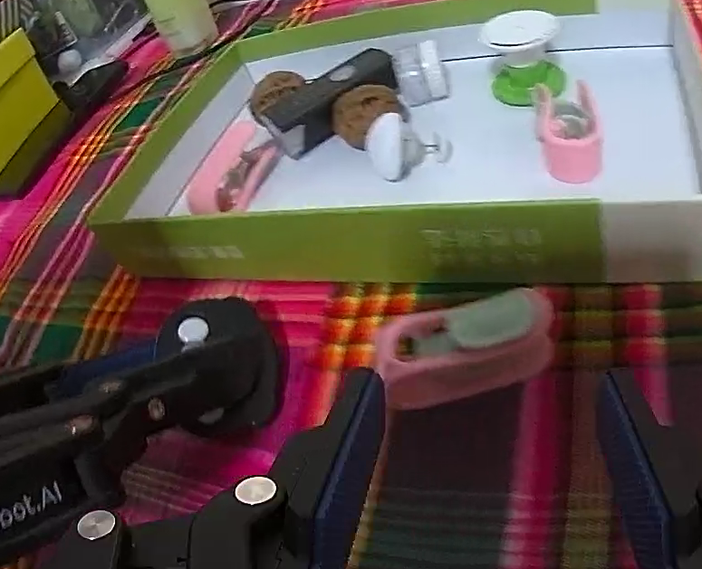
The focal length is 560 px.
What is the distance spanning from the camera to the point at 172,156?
0.265 m

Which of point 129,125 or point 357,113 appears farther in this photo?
point 129,125

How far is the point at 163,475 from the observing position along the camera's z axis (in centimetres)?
17.3

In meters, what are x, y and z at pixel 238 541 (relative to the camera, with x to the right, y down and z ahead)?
(-0.018, 0.036, 0.073)

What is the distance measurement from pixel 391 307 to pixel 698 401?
98mm

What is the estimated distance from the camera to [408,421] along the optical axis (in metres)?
0.153

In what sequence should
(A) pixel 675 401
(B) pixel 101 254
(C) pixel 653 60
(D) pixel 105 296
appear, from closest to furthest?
(A) pixel 675 401, (C) pixel 653 60, (D) pixel 105 296, (B) pixel 101 254

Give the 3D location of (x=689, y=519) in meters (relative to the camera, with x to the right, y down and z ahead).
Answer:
(0.046, 0.035, 0.063)

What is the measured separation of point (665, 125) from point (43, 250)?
1.113 feet

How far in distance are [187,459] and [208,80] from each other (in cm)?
20.0

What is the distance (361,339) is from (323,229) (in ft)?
0.119

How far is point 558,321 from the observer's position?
0.153m

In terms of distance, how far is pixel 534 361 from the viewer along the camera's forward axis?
0.466 ft

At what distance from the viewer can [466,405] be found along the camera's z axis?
14.9cm

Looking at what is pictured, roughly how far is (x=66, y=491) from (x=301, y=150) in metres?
0.188

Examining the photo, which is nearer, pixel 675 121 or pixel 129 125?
pixel 675 121

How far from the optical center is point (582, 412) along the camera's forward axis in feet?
0.438

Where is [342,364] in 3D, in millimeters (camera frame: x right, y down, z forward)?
(-3, 25, 173)

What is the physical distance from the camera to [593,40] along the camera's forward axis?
22.7cm

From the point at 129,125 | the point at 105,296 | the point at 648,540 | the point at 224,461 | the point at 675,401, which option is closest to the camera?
the point at 648,540

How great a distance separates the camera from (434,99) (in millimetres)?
242

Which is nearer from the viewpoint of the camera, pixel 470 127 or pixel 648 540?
pixel 648 540

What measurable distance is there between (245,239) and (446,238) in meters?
0.072
